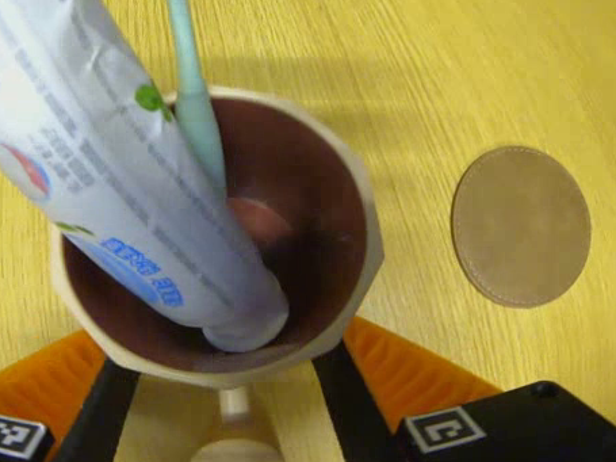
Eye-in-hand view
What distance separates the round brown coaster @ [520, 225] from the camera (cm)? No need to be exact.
20
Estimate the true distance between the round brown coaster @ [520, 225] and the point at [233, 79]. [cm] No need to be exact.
17
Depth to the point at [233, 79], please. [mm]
201
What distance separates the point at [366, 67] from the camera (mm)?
212
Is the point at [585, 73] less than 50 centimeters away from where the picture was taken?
yes
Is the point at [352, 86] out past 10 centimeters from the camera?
yes
